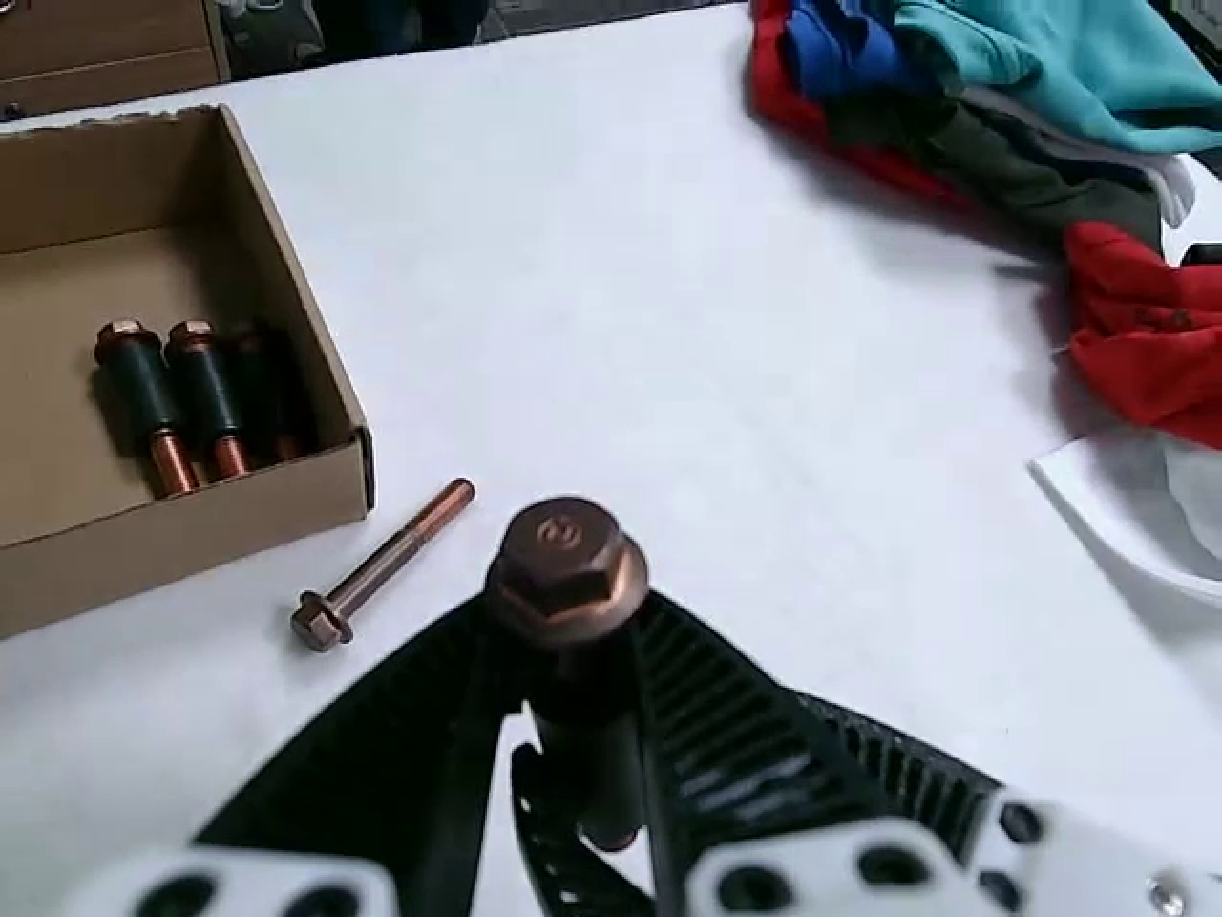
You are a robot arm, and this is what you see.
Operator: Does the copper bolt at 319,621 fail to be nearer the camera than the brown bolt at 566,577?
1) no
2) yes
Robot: 2
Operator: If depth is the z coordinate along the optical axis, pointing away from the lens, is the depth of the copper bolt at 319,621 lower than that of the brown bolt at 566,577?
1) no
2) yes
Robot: 1
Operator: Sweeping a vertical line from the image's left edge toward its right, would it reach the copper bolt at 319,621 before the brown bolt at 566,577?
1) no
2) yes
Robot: 2
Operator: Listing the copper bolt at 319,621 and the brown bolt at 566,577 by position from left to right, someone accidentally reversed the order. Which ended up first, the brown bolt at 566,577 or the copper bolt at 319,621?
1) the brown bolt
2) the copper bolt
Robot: 1
